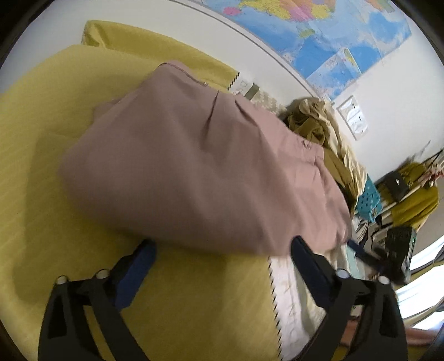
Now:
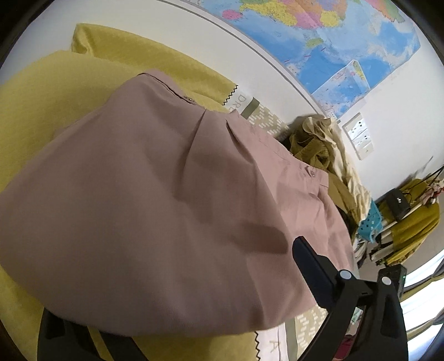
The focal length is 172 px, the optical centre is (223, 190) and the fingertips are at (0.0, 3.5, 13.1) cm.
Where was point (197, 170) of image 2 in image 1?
[217, 132]
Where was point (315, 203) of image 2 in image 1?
[312, 168]
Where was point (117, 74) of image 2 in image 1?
[137, 65]
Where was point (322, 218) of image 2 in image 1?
[319, 182]
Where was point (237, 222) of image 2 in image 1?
[249, 171]
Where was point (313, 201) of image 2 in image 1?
[309, 166]
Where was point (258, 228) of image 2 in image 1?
[265, 177]
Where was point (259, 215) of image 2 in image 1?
[265, 169]
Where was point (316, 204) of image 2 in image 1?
[312, 169]
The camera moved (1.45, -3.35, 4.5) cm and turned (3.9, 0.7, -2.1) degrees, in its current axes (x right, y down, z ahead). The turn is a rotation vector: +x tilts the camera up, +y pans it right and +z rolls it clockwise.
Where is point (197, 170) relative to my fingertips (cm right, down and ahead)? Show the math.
Same point in image 1: (217, 132)
Lens distortion: too large to triangulate
Depth ≈ 12.6 cm
Right of the camera = (x - centre x) * depth / focal length = (197 - 223) * 12.6 / 172 = -1.9 cm
Down from the camera = (y - centre y) * depth / focal length = (170 - 190) * 12.6 / 172 = -1.5 cm
From the fingertips = (right, down, depth) - fingertips = (-1.9, -1.5, 12.6) - (0.0, 3.5, 13.1) = (-1.9, -5.0, -0.5) cm
Between the fingers? no
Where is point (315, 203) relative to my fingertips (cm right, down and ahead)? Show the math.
Same point in image 1: (312, 168)
Lens distortion: too large to triangulate
Depth ≈ 25.6 cm
Right of the camera ≈ 15.3 cm
Down from the camera ≈ 2.2 cm
From the fingertips = (right, down, depth) - fingertips = (15.3, 2.2, 25.6) - (0.0, 3.5, 13.1) = (15.3, -1.3, 12.5) cm
Between the fingers? no
